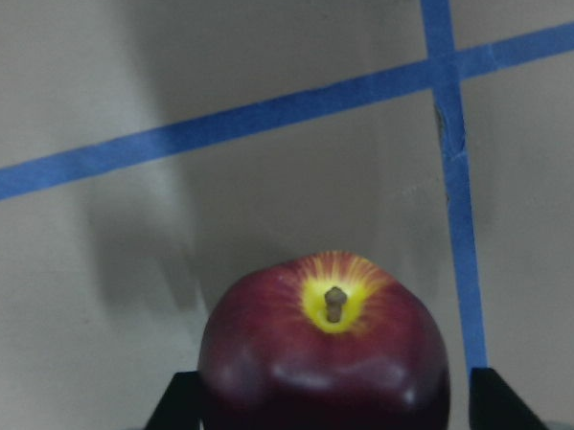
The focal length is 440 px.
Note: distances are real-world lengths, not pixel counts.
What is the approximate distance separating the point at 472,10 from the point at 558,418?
0.198 m

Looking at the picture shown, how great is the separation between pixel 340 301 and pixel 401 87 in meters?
0.078

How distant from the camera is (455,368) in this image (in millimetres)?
198

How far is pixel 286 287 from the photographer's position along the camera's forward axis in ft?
0.454

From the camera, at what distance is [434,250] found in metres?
0.179

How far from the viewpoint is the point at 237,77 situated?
148 millimetres

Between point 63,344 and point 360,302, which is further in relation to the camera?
point 63,344

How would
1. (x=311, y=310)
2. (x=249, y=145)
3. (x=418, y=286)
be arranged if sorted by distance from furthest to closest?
(x=418, y=286) → (x=249, y=145) → (x=311, y=310)

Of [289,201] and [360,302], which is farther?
[289,201]

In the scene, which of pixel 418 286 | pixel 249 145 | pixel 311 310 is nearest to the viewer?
pixel 311 310

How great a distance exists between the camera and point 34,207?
15.2 cm

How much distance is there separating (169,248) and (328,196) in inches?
2.41

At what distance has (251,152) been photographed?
0.156 metres

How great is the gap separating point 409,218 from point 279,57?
0.078 metres

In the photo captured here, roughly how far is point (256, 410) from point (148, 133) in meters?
0.094

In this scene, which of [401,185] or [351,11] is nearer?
[351,11]

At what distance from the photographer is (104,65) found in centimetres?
14.2

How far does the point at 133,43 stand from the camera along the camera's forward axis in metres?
0.141

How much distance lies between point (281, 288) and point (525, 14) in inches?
5.05

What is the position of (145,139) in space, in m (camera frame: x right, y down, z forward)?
(-0.047, -0.025, 0.150)

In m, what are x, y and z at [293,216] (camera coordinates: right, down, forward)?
(0.003, 0.001, 0.166)

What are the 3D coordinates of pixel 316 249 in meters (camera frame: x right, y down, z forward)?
(0.011, 0.013, 0.171)

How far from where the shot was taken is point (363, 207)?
16.9cm
